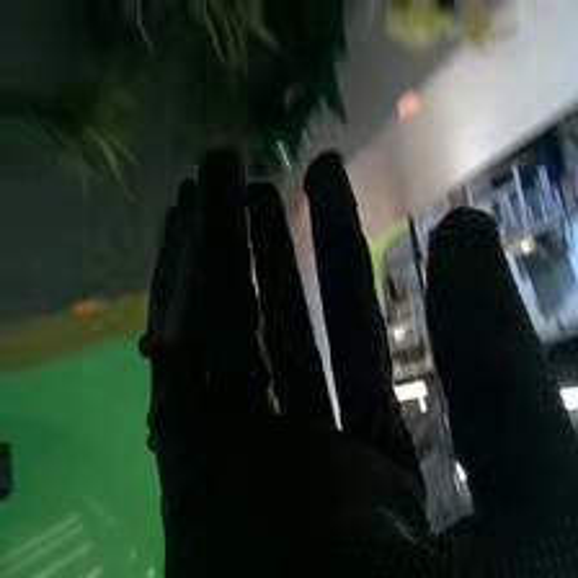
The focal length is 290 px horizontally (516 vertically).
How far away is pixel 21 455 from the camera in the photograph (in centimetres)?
30.9

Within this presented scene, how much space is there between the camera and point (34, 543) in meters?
0.31

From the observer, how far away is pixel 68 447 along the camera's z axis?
34.5 cm

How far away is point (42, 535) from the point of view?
320 mm

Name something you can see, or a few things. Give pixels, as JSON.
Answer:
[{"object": "yellow flower", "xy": [439, 19]}]

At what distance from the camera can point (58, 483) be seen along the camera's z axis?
335 mm
